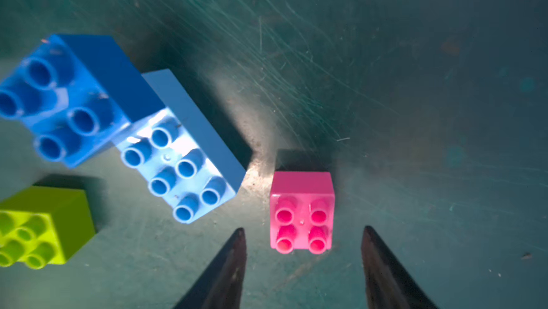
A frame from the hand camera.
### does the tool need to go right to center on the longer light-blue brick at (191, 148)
no

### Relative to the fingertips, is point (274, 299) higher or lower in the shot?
lower

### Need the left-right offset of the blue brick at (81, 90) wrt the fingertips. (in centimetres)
7.6 to the left

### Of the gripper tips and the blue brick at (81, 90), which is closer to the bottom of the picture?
the gripper tips

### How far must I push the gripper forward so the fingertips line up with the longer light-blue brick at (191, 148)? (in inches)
0.8

